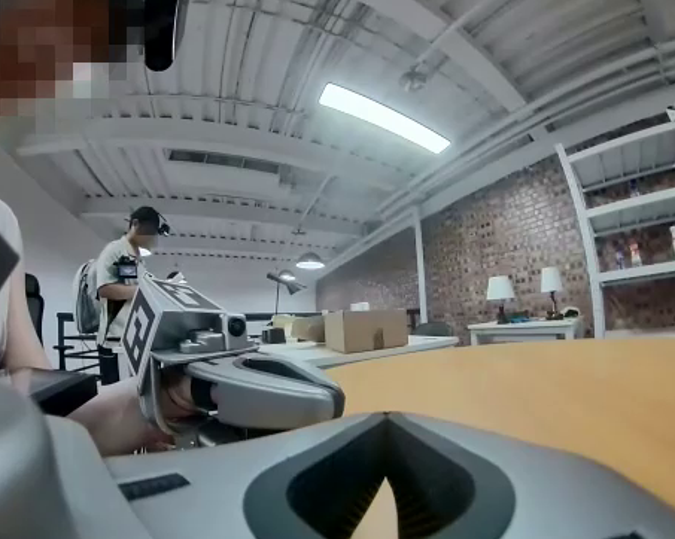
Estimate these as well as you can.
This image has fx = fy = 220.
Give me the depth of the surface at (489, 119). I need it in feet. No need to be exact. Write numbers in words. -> six feet
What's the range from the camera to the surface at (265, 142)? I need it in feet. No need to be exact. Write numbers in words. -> seven feet
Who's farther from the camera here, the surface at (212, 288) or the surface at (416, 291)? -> the surface at (212, 288)
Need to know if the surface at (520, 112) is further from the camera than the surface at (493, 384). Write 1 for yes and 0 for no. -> 1
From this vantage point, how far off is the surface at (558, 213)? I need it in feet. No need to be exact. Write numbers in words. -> four feet
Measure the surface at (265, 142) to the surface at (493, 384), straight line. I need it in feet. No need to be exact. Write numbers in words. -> nine feet
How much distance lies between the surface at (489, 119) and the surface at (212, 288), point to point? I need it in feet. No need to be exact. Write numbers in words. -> eighteen feet
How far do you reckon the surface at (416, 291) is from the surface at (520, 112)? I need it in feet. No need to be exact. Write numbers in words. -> eight feet
